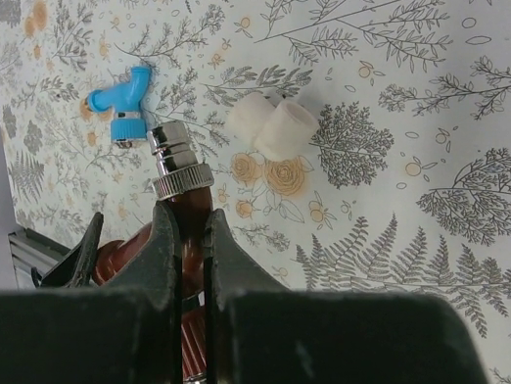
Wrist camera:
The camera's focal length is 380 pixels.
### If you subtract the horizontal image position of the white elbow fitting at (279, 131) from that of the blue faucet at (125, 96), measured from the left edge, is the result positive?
No

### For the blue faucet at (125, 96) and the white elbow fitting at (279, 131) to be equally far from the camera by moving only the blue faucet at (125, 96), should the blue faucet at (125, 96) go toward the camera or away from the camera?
Toward the camera

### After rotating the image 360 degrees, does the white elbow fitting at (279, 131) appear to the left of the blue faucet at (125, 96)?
No

